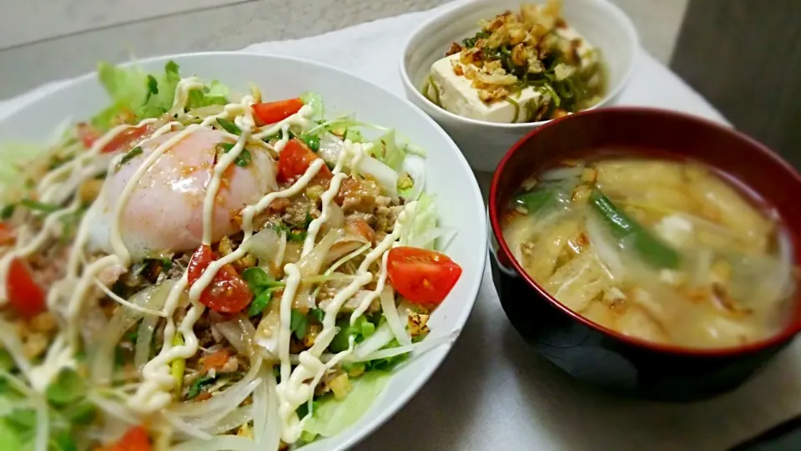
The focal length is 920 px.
How wide is the cherry tomato half seen at (421, 274) where the fingers would close on it?
26 mm

So how far away from us is the chilled tofu block seen at (470, 99) in this picture?
386 mm

Looking at this photo, what's the depth of the cherry tomato half seen at (421, 274)?
333 mm

